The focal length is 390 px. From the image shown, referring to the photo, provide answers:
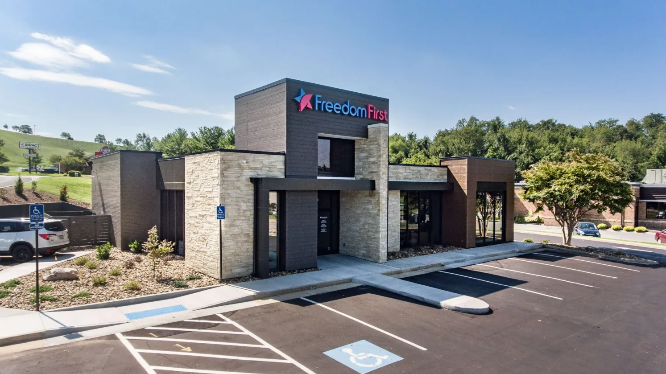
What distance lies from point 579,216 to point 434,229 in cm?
860

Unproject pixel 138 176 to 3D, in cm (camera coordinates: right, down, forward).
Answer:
(-965, -53, 1931)

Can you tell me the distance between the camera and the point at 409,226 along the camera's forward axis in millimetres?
20761

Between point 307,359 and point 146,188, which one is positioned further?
point 146,188

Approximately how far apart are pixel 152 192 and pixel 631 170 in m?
70.5

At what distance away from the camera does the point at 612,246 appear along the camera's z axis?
2475 cm

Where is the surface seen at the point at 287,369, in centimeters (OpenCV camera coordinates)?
(-89, 356, 755)

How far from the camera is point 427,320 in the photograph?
10.5m

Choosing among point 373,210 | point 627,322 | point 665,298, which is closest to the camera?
point 627,322

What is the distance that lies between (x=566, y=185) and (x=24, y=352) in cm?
2367

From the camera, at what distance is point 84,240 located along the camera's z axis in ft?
64.6

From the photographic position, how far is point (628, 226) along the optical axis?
38570mm

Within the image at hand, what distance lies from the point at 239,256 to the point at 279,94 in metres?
6.44

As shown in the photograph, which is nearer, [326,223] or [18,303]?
[18,303]

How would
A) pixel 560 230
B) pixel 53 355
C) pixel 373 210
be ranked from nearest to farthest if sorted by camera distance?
pixel 53 355 → pixel 373 210 → pixel 560 230

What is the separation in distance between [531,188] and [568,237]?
3.91 metres

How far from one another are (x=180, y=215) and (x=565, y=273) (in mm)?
16977

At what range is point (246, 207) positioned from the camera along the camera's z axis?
46.5 ft

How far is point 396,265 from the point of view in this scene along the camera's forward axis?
16605 millimetres

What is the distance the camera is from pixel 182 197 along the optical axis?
57.9ft

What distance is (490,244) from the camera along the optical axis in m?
23.1

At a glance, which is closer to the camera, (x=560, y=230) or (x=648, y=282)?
(x=648, y=282)

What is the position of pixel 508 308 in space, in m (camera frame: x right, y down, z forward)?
(5.24, 3.64, 11.61)
